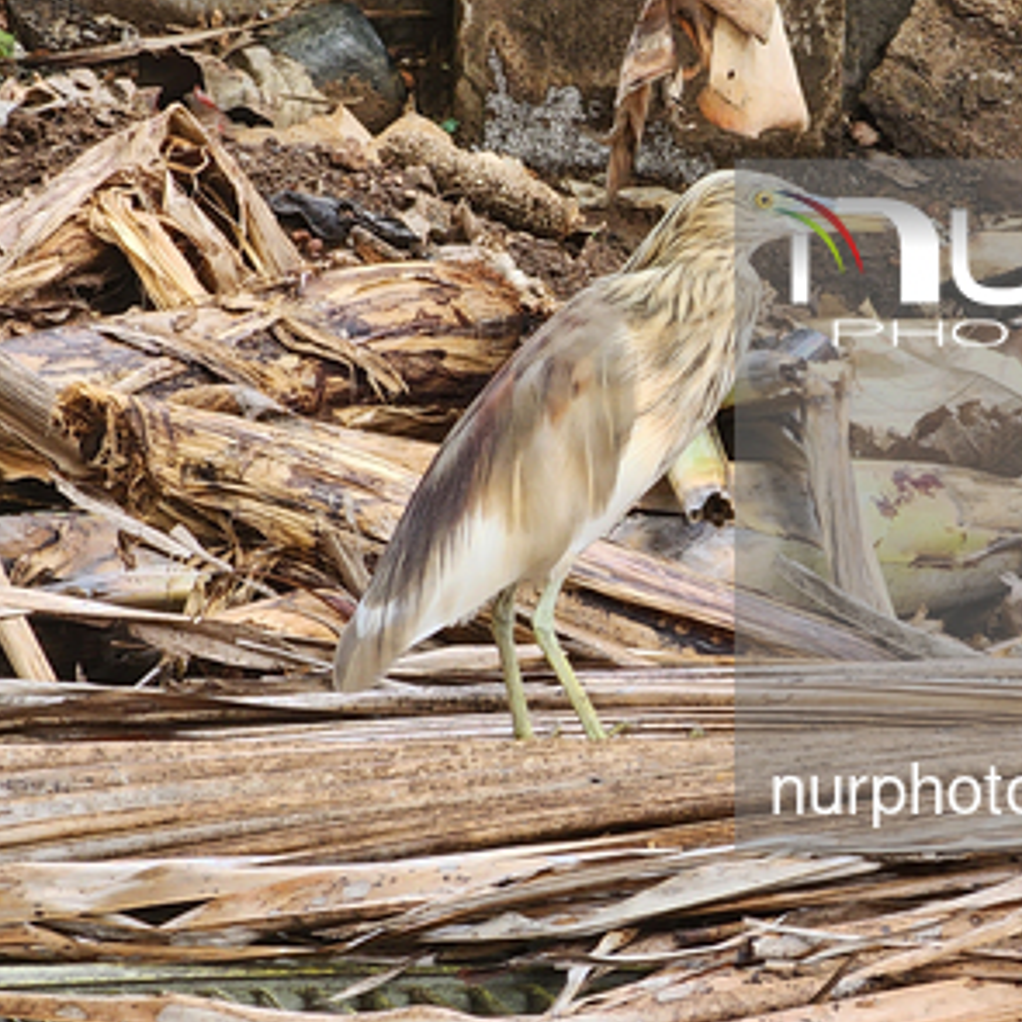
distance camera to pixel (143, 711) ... 31.2 inches
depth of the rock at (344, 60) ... 72.8 inches
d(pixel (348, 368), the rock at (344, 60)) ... 30.9 inches
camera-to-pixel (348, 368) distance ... 44.2 inches
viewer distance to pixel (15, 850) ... 28.2 inches
